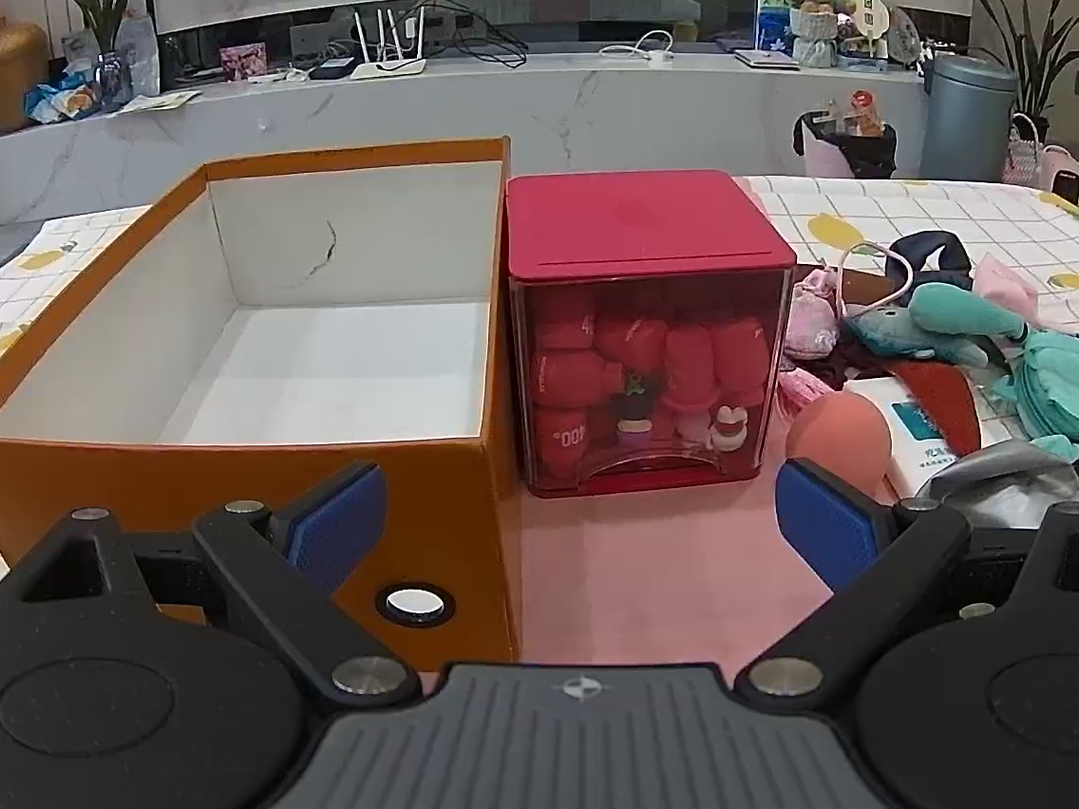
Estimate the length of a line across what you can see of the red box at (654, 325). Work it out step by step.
Physical size: about 15.3 cm
Edges: (648, 171), (662, 487)
Apparent size = sqrt((662 - 648)^2 + (487 - 171)^2) = 316 px
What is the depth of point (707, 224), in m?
0.30
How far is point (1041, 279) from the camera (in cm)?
49.7
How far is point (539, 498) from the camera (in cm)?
31.8
